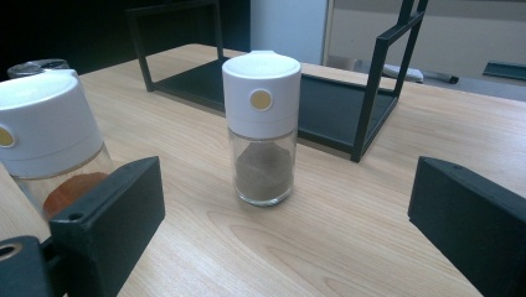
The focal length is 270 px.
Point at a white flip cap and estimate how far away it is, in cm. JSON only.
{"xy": [50, 134], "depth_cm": 17.3}
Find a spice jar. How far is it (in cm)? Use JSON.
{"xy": [262, 73], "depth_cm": 20.5}
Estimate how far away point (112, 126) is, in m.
0.427
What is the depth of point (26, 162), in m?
0.176
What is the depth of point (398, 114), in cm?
45.2
